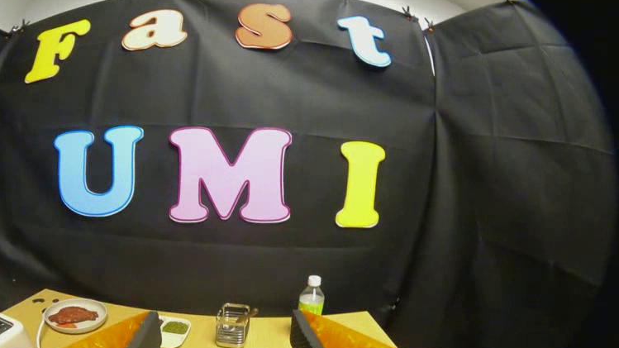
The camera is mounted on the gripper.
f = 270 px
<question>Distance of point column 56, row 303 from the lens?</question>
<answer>0.449 m</answer>
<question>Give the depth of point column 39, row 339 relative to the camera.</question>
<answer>0.271 m</answer>
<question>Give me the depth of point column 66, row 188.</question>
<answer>0.614 m</answer>
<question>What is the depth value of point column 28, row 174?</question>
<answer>0.572 m</answer>
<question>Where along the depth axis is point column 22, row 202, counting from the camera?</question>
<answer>0.556 m</answer>
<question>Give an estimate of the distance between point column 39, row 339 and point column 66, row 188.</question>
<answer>0.568 m</answer>
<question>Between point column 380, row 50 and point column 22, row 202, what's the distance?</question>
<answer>1.522 m</answer>
